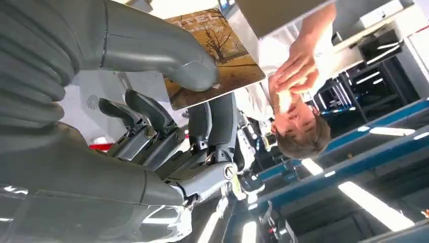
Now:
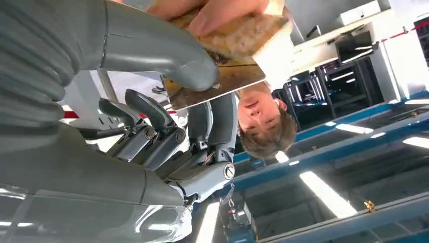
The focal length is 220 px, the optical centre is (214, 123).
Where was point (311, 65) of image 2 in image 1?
[336, 72]
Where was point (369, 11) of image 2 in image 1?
[390, 10]
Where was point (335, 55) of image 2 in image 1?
[360, 58]
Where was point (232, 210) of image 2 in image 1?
[273, 229]
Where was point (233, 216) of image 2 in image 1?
[275, 235]
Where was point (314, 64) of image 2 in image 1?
[338, 70]
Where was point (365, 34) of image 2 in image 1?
[389, 33]
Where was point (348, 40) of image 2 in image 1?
[371, 41]
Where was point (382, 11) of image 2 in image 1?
[405, 8]
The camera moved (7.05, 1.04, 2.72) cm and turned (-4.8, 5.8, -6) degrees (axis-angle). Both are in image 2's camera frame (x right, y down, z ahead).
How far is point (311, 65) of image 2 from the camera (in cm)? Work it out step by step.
Same point in image 1: (336, 72)
Lens distortion: small
Without the rotation = (336, 72) rotated by (4.8, -5.8, 6) degrees = (316, 67)
Shift in x = 316 − 311 = 5 px, too small to triangulate
Estimated depth ≈ 267.5 cm
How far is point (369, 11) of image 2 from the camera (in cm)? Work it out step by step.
Same point in image 1: (390, 10)
Lens distortion: small
Without the rotation = (390, 10) rotated by (4.8, -5.8, 6) degrees = (374, 13)
Shift in x = 374 − 369 = 5 px, too small to triangulate
Estimated depth ≈ 222.4 cm
